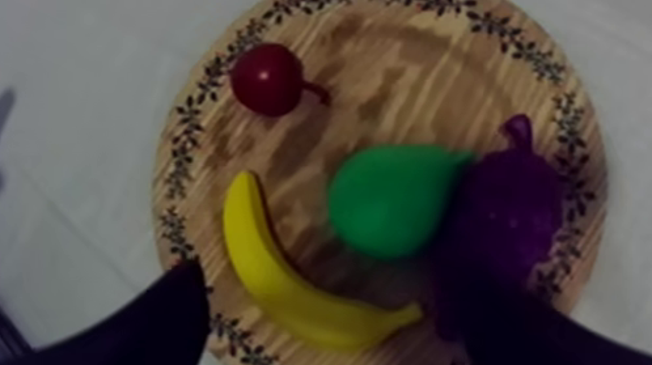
Q1. Point (x=284, y=93) and point (x=47, y=101): which is further from the camera?
A1. Point (x=47, y=101), by depth.

Q2. Tell me the distance from the viewpoint to point (x=465, y=118).
A2. I'd estimate 12.4 inches.

Q3. Compute the depth of point (x=317, y=33) in camera coordinates.
A3. Close to 13.7 inches.

